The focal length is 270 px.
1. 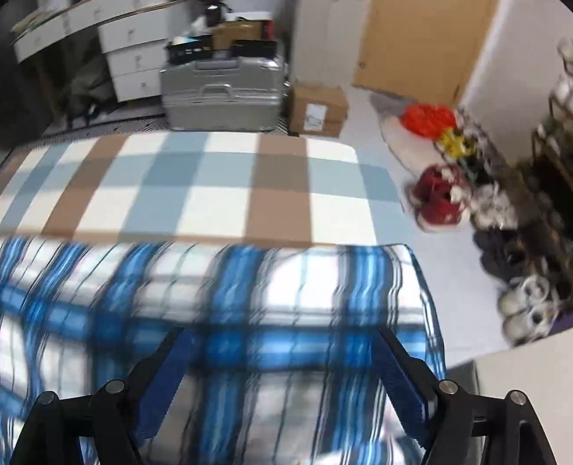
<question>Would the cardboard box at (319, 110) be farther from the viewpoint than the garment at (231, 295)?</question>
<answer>yep</answer>
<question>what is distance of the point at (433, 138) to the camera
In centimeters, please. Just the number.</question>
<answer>113.4</answer>
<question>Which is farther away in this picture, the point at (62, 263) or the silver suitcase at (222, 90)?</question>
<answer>silver suitcase at (222, 90)</answer>
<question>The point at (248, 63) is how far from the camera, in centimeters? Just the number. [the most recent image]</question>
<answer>76.3</answer>
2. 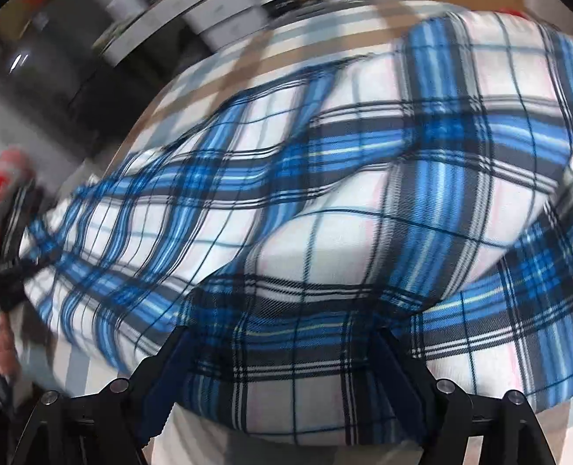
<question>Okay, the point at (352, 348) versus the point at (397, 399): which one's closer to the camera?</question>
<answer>point at (397, 399)</answer>
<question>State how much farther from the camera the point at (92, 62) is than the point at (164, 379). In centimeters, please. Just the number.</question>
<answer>102.0</answer>
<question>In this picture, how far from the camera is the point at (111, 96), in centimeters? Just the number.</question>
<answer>134.8</answer>
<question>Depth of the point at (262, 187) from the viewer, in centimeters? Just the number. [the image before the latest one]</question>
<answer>28.1</answer>
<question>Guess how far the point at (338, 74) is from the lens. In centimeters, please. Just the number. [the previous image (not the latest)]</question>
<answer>96.6</answer>
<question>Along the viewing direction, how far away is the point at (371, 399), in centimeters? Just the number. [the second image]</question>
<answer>9.3</answer>
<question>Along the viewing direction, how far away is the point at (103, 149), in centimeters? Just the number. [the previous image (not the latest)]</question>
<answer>31.0</answer>
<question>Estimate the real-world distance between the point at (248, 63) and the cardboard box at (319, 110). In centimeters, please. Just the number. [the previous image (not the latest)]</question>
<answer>32.5</answer>
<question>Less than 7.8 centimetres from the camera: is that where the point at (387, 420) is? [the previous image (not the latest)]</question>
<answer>nope</answer>
